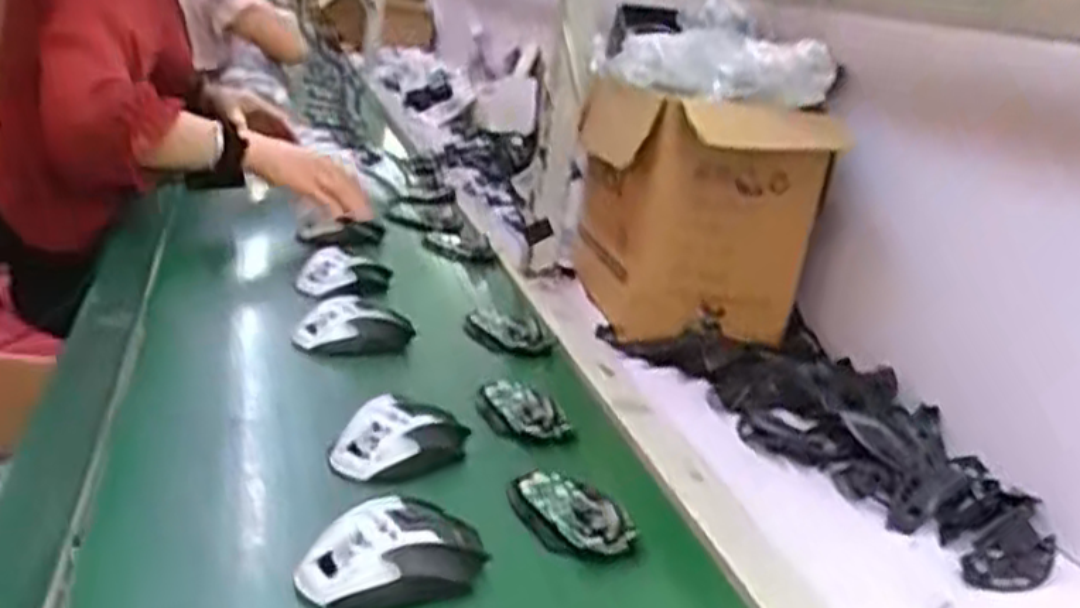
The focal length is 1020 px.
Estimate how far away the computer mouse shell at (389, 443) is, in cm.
76.1
